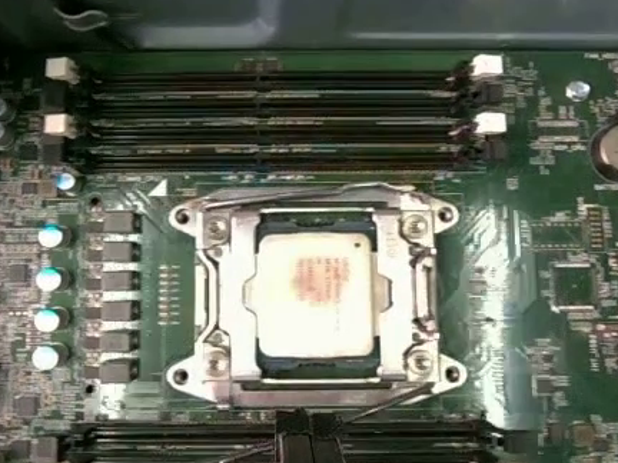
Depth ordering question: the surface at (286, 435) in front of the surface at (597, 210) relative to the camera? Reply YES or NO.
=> YES.
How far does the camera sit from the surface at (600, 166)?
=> 21.0 cm.
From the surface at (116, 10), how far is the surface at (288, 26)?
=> 5.9 cm.
